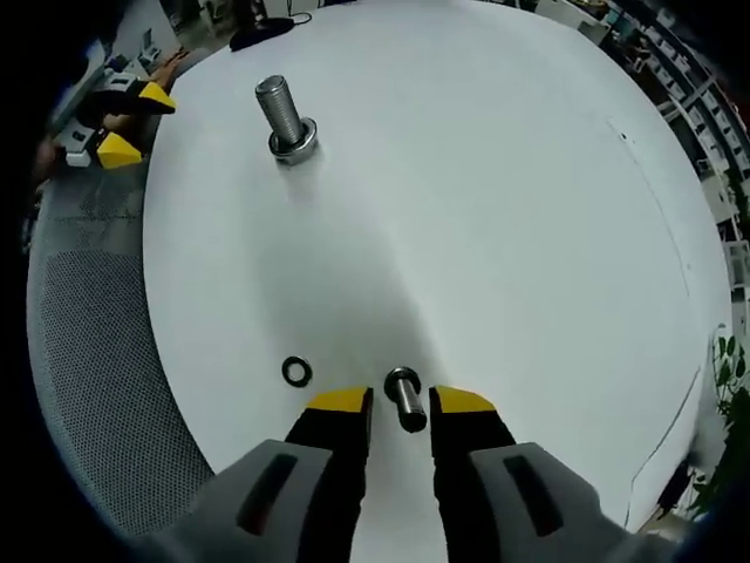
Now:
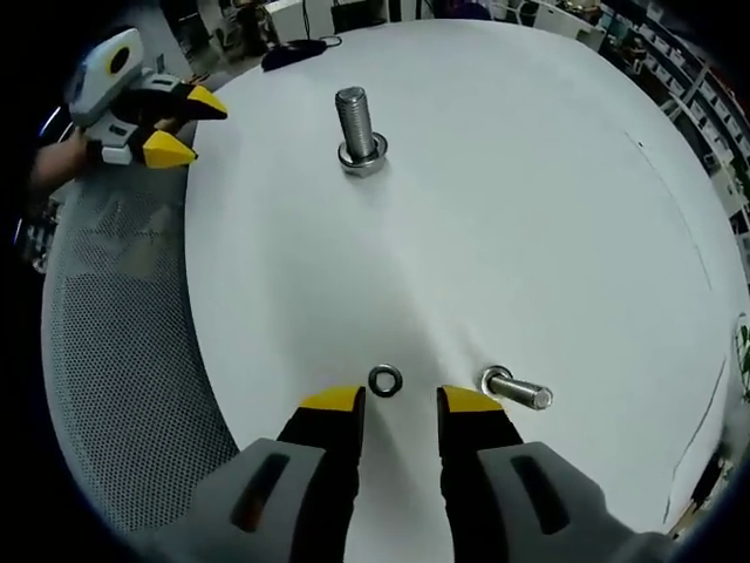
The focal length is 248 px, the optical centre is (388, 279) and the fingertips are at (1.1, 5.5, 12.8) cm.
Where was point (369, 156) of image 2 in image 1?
[297, 143]
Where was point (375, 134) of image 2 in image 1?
[306, 119]
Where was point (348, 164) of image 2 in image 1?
[276, 153]
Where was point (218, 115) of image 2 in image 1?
[167, 110]
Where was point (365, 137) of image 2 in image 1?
[291, 124]
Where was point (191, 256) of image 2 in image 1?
[148, 249]
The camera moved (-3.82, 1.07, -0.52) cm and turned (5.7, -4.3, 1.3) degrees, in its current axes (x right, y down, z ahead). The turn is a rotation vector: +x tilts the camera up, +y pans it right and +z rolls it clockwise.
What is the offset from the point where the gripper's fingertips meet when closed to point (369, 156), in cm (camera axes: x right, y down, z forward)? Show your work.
Same point in image 1: (297, 143)
Lens distortion: too large to triangulate
Estimated depth ≈ 15.8 cm
Right of the camera ≈ -1.3 cm
Down from the camera ≈ -8.6 cm
From the fingertips = (right, down, depth) - fingertips = (-1.3, -8.6, 15.8) - (1.1, 5.5, 12.8) = (-2.4, -14.1, 3.0) cm
Would closing now pinch that exact spot? no
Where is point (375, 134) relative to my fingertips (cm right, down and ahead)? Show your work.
Same point in image 1: (306, 119)
Lens distortion: too large to triangulate
Estimated depth ≈ 16.4 cm
Right of the camera ≈ -1.0 cm
Down from the camera ≈ -11.0 cm
From the fingertips = (right, down, depth) - fingertips = (-1.0, -11.0, 16.4) - (1.1, 5.5, 12.8) = (-2.1, -16.5, 3.6) cm
Would closing now pinch that exact spot? no
